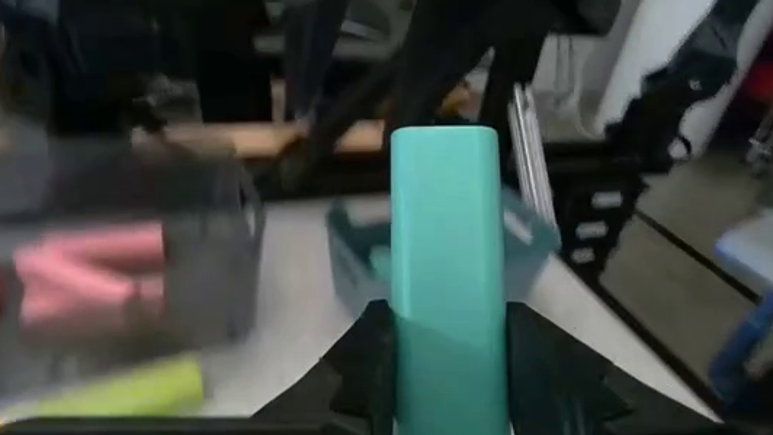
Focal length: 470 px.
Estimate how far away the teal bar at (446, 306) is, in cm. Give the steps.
True size ≈ 2.3 cm
Opposite edges: (393, 308), (505, 305)
Size in pixels = √((505 - 393)² + (308 - 305)²) = 112 px
Depth = focal length · true size / size in pixels = 470 · 2.3 / 112 = 9.7 cm
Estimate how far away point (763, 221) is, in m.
0.623
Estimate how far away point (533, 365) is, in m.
0.077
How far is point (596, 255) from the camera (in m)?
0.628
